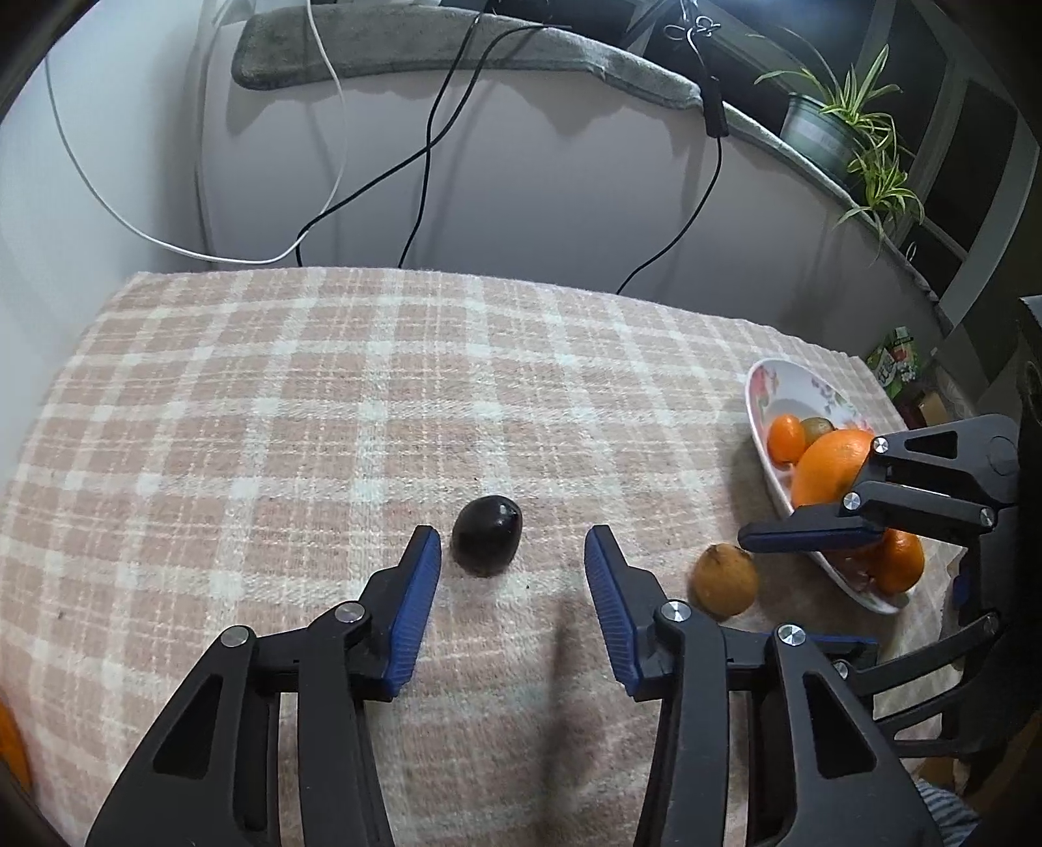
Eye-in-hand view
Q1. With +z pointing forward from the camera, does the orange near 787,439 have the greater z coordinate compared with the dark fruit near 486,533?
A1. yes

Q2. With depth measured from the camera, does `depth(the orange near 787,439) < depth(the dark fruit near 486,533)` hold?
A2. no

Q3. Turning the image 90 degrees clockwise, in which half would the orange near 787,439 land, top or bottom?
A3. bottom

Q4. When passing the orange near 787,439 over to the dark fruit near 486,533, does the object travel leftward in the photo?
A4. yes

